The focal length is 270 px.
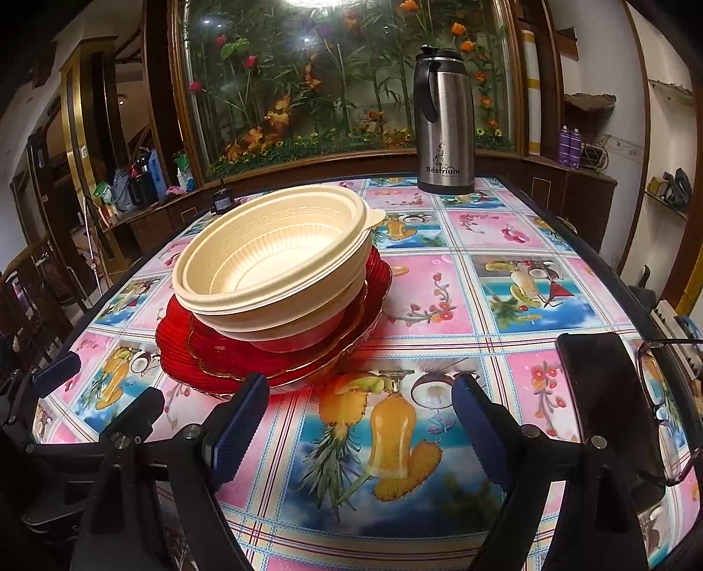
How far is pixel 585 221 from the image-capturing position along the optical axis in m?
1.03

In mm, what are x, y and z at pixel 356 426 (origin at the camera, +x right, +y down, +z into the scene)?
(-1, 79, 160)

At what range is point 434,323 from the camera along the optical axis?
0.23 metres

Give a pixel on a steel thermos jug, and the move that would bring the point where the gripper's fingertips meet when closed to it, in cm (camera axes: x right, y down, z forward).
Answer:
[444,123], offset (16.1, -37.5, 28.3)

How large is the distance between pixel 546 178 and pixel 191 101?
2.00 meters

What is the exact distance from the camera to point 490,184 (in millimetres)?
549

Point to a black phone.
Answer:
(611,395)

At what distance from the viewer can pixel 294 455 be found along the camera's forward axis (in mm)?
146

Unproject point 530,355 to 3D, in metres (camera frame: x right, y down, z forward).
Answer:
(0.136, 0.042, 0.181)

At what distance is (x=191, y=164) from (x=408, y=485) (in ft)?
5.68

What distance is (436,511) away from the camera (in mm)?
110

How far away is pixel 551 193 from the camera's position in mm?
1049

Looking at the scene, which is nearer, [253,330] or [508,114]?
[253,330]

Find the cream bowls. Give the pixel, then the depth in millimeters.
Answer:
(273, 251), 237 millimeters

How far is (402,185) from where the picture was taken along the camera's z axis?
1.859ft

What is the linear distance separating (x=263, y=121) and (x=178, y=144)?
659 millimetres

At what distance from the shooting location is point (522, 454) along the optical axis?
0.06 metres

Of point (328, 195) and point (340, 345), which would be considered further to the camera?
point (328, 195)

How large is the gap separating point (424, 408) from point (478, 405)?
8.4 cm

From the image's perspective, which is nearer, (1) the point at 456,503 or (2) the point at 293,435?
(1) the point at 456,503

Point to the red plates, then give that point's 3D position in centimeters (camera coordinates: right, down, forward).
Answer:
(211, 356), at (-11.7, 4.3, 19.0)
